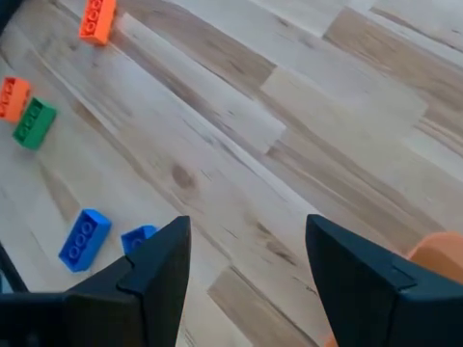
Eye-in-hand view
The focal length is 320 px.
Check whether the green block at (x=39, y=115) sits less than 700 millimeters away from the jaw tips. Yes
